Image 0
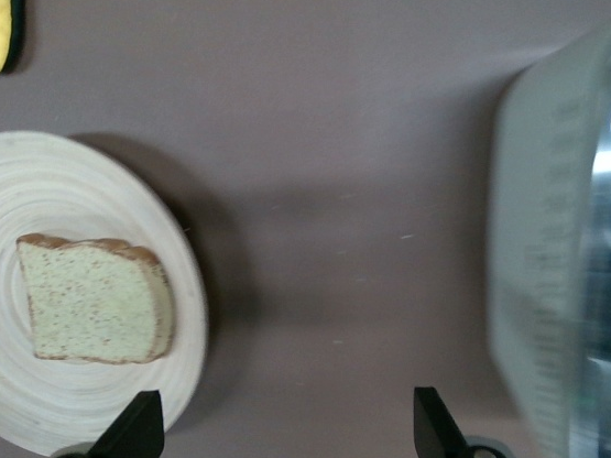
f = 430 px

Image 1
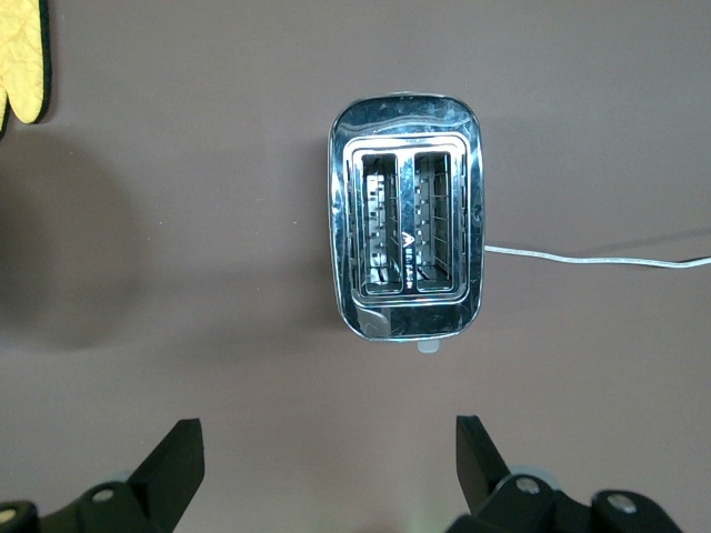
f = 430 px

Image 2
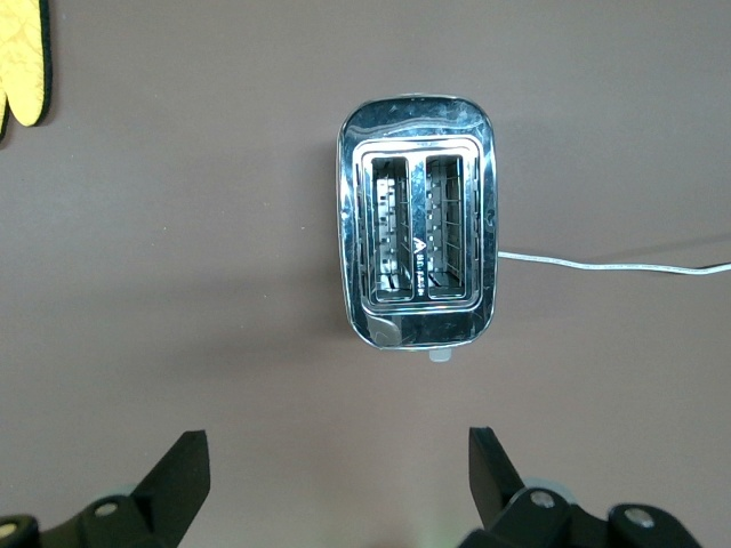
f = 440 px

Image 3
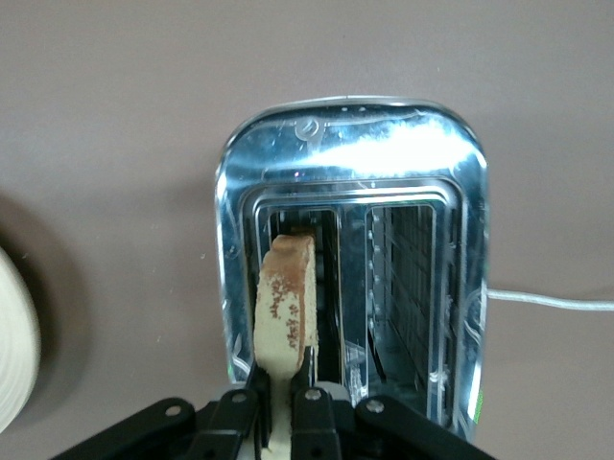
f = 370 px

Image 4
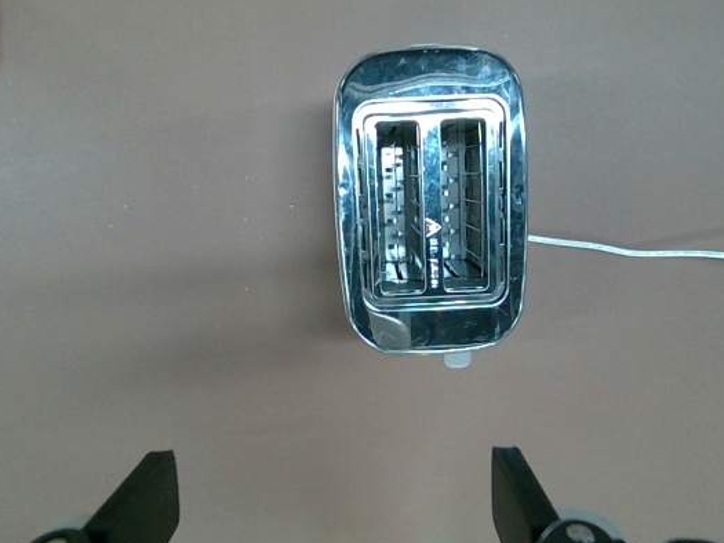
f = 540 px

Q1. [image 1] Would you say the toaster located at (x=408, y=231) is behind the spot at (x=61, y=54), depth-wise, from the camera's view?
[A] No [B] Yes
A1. [A]

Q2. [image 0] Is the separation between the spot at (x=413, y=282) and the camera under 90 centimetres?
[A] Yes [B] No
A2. [A]

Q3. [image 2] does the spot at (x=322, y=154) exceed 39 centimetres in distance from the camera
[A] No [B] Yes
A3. [B]

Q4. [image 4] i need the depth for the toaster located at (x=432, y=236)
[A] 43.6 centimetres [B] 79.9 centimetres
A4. [A]

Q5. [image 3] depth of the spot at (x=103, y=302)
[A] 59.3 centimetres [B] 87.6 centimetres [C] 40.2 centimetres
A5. [C]

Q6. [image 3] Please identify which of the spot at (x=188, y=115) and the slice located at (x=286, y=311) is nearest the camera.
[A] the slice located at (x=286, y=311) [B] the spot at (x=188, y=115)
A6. [A]

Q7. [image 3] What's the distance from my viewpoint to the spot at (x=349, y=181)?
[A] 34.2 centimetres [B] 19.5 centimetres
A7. [B]

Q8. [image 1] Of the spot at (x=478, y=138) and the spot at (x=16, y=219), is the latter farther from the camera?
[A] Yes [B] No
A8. [A]

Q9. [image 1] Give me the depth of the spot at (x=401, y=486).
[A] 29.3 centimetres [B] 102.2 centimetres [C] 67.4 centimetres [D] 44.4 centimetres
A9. [C]

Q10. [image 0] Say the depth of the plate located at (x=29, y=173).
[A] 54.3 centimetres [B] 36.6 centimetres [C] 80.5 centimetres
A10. [B]

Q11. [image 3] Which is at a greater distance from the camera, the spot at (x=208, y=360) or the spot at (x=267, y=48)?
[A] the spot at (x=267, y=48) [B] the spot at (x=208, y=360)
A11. [B]

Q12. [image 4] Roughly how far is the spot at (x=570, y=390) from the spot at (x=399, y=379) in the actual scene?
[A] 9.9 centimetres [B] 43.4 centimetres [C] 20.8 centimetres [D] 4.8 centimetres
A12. [C]

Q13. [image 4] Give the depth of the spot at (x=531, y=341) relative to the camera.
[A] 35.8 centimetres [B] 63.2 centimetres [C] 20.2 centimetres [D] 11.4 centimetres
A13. [B]

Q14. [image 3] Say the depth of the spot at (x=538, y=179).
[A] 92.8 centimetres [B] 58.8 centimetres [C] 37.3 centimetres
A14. [C]

